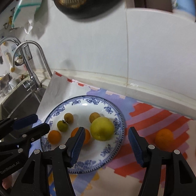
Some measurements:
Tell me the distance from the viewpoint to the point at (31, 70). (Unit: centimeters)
40.8 centimeters
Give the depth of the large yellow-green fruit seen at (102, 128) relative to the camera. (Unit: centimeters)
16.4 centimeters
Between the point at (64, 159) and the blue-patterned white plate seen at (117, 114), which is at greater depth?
the blue-patterned white plate seen at (117, 114)
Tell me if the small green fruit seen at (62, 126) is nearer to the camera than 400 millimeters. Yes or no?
yes
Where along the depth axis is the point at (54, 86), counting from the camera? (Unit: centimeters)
29.0 centimeters
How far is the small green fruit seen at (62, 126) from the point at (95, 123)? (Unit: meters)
0.091 meters
